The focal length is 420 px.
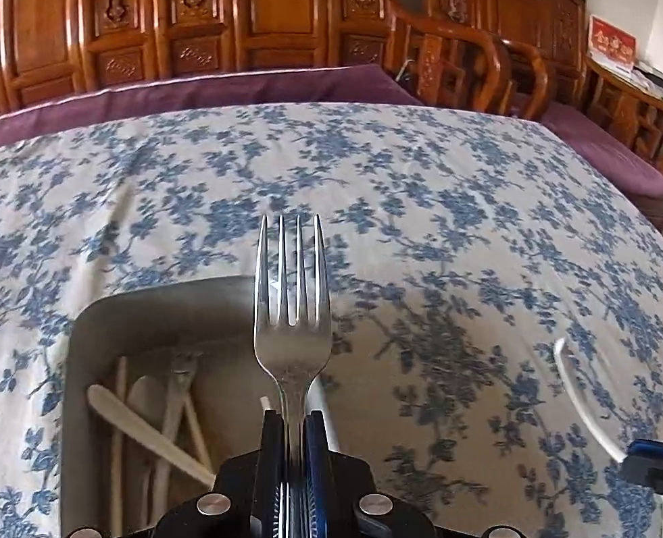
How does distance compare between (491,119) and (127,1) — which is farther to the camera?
(127,1)

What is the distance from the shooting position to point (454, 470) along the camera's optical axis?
0.21 meters

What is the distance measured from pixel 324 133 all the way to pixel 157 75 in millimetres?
810

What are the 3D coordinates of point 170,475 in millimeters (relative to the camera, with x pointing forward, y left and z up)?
(187, 84, -108)

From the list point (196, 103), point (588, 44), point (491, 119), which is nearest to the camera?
point (491, 119)

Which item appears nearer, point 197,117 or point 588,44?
point 197,117

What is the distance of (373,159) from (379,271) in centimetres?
19.2

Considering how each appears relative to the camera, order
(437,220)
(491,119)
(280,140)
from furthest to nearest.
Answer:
(491,119)
(280,140)
(437,220)

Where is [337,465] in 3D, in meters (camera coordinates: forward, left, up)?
(0.091, -0.002, -0.047)

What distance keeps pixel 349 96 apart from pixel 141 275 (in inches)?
31.17

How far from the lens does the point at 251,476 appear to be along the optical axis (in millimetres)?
84

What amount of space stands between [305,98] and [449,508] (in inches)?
35.29

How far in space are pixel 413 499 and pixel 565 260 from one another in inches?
11.65

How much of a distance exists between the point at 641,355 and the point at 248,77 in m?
1.05

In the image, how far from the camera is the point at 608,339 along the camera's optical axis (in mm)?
302

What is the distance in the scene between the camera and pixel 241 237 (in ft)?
1.11

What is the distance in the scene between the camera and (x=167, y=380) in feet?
0.75

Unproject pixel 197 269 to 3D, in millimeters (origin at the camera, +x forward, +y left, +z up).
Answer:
(307, 102, 1)

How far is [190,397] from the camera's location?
22.4 cm

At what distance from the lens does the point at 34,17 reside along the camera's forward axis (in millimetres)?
812

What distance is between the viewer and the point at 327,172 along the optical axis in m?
0.43

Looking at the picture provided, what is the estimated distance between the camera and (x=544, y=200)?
46.0cm

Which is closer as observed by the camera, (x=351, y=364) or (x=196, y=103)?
(x=351, y=364)
